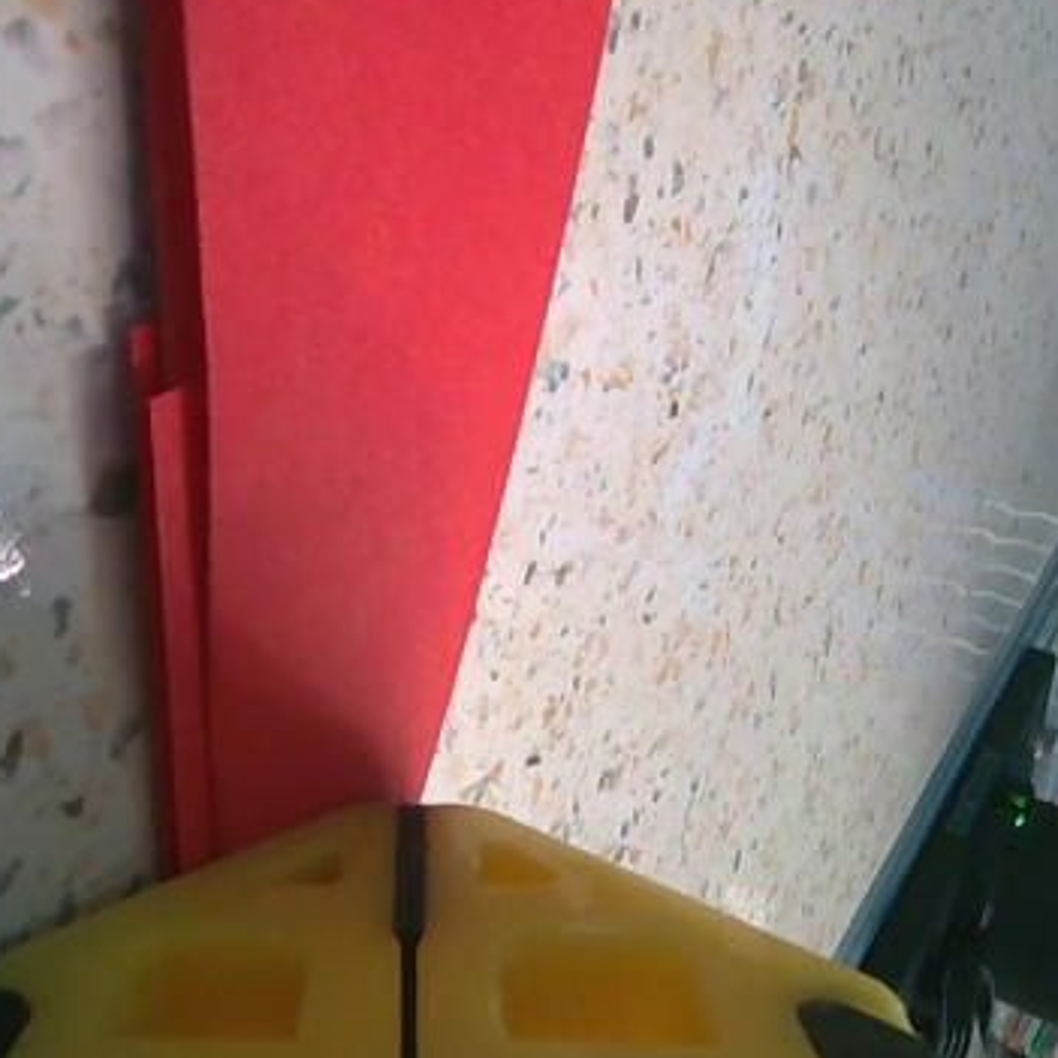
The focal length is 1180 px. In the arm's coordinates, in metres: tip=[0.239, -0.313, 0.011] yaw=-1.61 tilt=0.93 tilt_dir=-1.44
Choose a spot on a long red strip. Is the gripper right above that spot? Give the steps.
Long red strip: at (387, 170)
Where the gripper would land: (349, 839)
Gap right in the image: about -0.002 m
Gap up in the image: about 0.054 m
Image right, in the arm's axes = (cos(yaw), sin(yaw)) = (cos(-1.61), sin(-1.61)) = (-0.039, -0.999)
Image up, in the arm's axes = (-sin(yaw), cos(yaw)) = (0.999, -0.039)
Move = gap right * image right + gap up * image up = -0.002 * (-0.039, -0.999) + 0.054 * (0.999, -0.039) = (0.054, 0.000) m
Goal = tip + move = (0.239, -0.313) + (0.054, 0.000) = (0.293, -0.313) m
Length of the move = sqrt(0.054^2 + 0.000^2) = 0.054 m
Lined up (within 0.02 m)? 0.054 >= 0.02, so no
